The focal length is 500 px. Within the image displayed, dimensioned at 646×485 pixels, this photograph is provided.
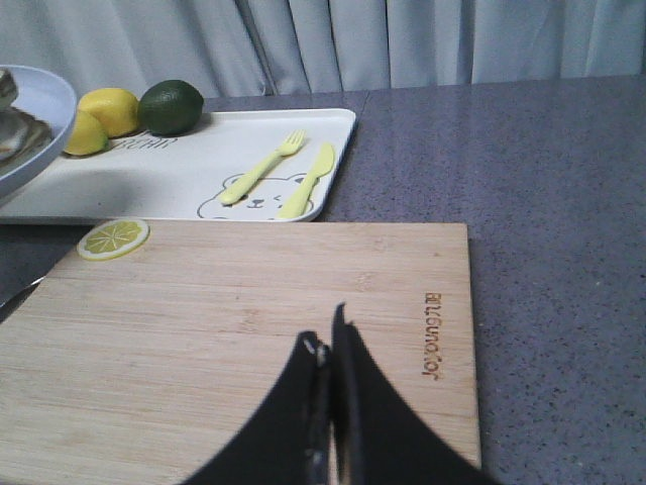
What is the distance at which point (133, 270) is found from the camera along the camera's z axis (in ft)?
1.289

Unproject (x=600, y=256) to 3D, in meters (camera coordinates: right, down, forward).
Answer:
(0.205, 0.018, 0.366)

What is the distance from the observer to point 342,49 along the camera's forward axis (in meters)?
0.707

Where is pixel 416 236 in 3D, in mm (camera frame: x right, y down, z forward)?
(74, 5, 382)

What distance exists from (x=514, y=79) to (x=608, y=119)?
0.168 meters

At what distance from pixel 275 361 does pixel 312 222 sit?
178 mm

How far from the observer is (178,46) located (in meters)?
0.755

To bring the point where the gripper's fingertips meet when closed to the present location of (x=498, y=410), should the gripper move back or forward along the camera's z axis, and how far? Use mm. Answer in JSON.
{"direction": "forward", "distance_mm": 154}

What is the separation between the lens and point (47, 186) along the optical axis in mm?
573

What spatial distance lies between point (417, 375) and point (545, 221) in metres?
0.206

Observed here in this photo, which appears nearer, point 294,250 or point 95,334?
point 95,334

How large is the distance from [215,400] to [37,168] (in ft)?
0.748

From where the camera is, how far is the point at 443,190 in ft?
1.545

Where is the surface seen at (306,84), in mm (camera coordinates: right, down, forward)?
(-20, -220, 749)

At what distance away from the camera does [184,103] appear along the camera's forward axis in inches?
24.69

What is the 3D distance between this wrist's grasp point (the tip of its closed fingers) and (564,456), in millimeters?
191

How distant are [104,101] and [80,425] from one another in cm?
48.0

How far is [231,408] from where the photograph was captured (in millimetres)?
273

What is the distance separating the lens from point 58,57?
80.6 cm

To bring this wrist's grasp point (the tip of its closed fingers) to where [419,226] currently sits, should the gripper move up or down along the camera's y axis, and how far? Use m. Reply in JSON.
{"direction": "up", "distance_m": 0.035}

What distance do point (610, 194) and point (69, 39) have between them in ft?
2.566

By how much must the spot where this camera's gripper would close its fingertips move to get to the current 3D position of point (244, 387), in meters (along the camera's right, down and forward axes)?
(-0.046, 0.057, 0.167)

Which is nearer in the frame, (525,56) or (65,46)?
(525,56)

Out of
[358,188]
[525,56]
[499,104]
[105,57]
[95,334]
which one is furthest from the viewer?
[105,57]

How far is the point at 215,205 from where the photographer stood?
490mm

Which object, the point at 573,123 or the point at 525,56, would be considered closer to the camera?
the point at 573,123

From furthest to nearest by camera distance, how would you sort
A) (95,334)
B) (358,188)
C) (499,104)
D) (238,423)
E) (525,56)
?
(525,56) → (499,104) → (358,188) → (95,334) → (238,423)
